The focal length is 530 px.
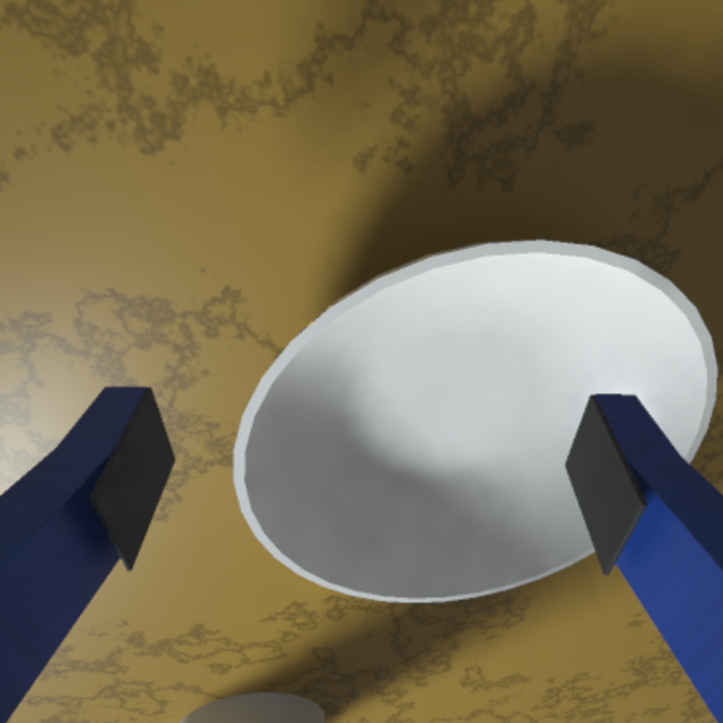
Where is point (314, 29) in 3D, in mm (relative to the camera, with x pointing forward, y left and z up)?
(122, 11, 75)

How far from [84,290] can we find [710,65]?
0.177m

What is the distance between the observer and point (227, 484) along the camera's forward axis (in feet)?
0.660

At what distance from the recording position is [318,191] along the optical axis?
0.468ft

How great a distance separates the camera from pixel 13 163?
13.1cm

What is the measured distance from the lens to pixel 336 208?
14.6cm

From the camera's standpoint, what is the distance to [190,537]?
21.6cm

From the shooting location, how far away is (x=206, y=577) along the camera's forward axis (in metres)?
0.233

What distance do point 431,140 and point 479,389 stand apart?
84 millimetres

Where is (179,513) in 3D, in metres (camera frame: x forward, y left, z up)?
(0.207, 0.071, -0.060)

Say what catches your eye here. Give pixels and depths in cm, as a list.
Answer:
- bowl (460,416): 19.0 cm

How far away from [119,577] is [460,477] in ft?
0.496

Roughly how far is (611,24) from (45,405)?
0.192 m

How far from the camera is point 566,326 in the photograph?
168mm

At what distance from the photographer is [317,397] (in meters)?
0.170
